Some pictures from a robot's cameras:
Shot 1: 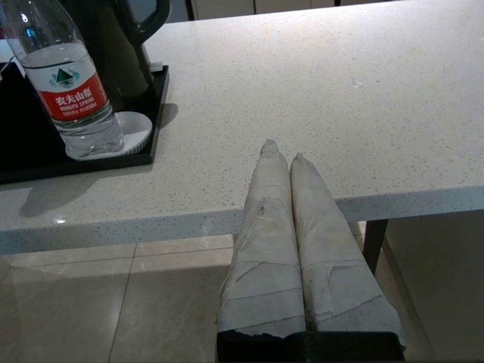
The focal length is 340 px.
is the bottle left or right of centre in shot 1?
left

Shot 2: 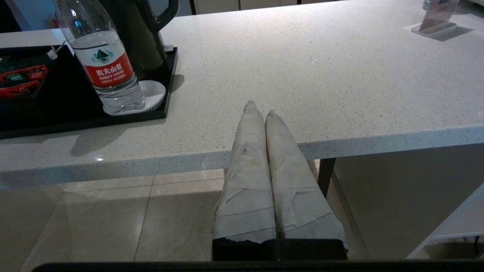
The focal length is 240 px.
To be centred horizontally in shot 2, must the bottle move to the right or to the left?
right

